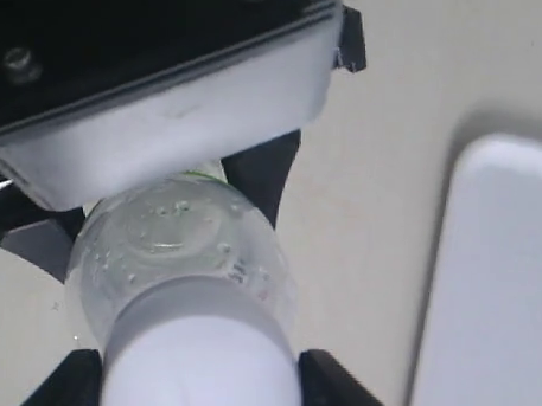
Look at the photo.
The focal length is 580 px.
If you ran np.flipud on the photo, which side would the bottle located at column 180, row 289 appear on, left or right? left
Reading the photo row by row from the bottom, which of the bottle located at column 180, row 289 or the cap located at column 202, row 390 would you reach first? the cap
